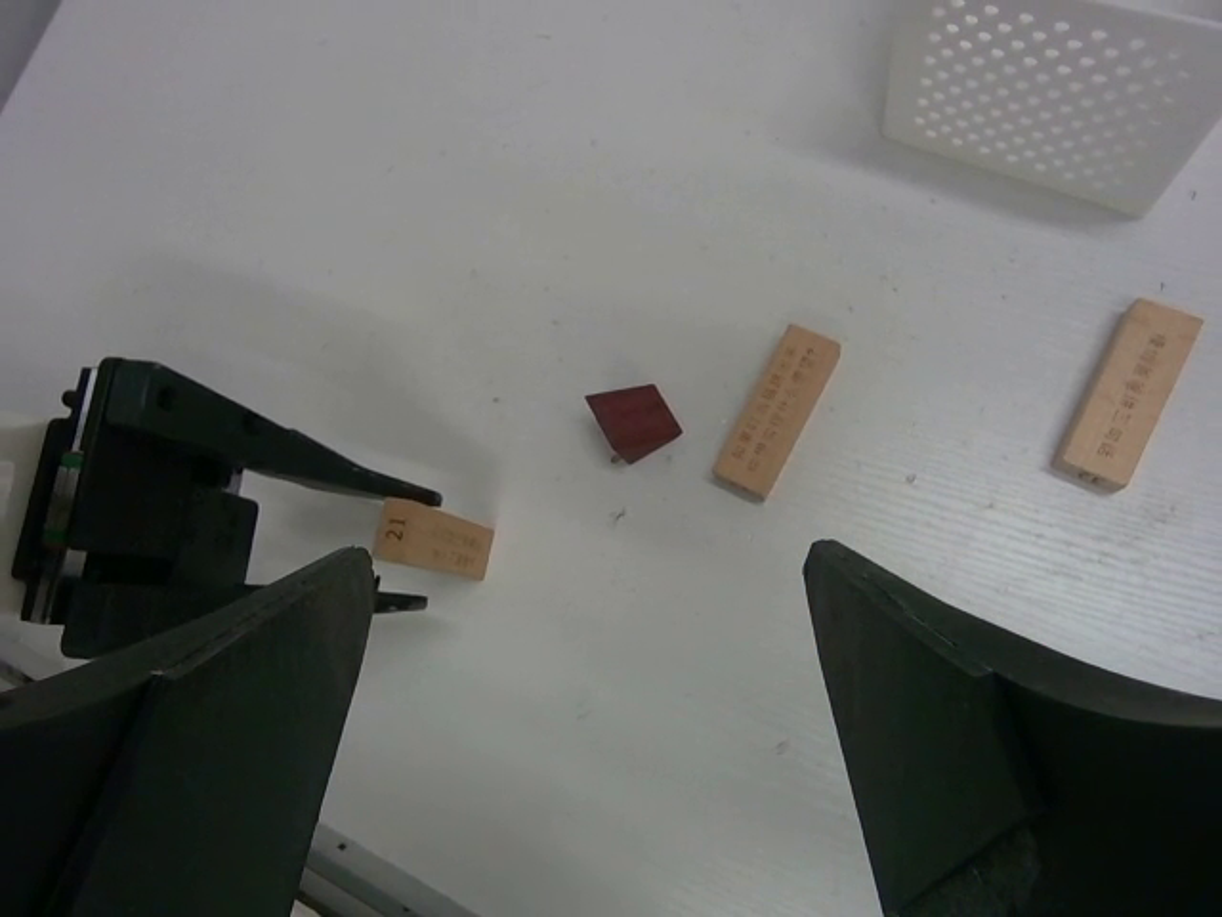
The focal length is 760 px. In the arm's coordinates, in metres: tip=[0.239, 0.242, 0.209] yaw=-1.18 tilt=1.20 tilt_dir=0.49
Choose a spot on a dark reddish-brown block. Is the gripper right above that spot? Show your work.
Dark reddish-brown block: at (638, 425)
Where the gripper would land: (718, 637)
Gap right in the picture: about -0.029 m
Gap up in the picture: about 0.092 m
Picture right, in the arm's axes = (cos(yaw), sin(yaw)) = (cos(-1.18), sin(-1.18)) = (0.381, -0.925)
Picture up, in the arm's axes = (-sin(yaw), cos(yaw)) = (0.925, 0.381)
Move = gap right * picture right + gap up * picture up = -0.029 * (0.381, -0.925) + 0.092 * (0.925, 0.381) = (0.074, 0.062) m
Goal = tip + move = (0.239, 0.242) + (0.074, 0.062) = (0.313, 0.304) m
Distance to move = sqrt(0.074^2 + 0.062^2) = 0.097 m
Lined up (within 0.02 m)? 0.097 >= 0.02, so no
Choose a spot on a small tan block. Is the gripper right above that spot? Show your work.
Small tan block: at (417, 535)
Where the gripper would land: (718, 637)
Gap right in the picture: about -0.109 m
Gap up in the picture: about 0.037 m
Picture right, in the arm's axes = (cos(yaw), sin(yaw)) = (cos(-1.18), sin(-1.18)) = (0.381, -0.925)
Picture up, in the arm's axes = (-sin(yaw), cos(yaw)) = (0.925, 0.381)
Move = gap right * picture right + gap up * picture up = -0.109 * (0.381, -0.925) + 0.037 * (0.925, 0.381) = (-0.007, 0.115) m
Goal = tip + move = (0.239, 0.242) + (-0.007, 0.115) = (0.232, 0.357) m
Distance to move = sqrt((-0.007)^2 + 0.115^2) = 0.115 m
Lined up (within 0.02 m)? 0.115 >= 0.02, so no
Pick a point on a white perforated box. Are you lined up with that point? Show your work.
White perforated box: at (1075, 96)
Where the gripper would land: (718, 637)
Gap right in the picture: about 0.152 m
Gap up in the picture: about 0.185 m
Picture right, in the arm's axes = (cos(yaw), sin(yaw)) = (cos(-1.18), sin(-1.18)) = (0.381, -0.925)
Picture up, in the arm's axes = (-sin(yaw), cos(yaw)) = (0.925, 0.381)
Move = gap right * picture right + gap up * picture up = 0.152 * (0.381, -0.925) + 0.185 * (0.925, 0.381) = (0.229, -0.070) m
Goal = tip + move = (0.239, 0.242) + (0.229, -0.070) = (0.468, 0.172) m
Distance to move = sqrt(0.229^2 + (-0.070)^2) = 0.239 m
Lined up (within 0.02 m)? 0.239 >= 0.02, so no
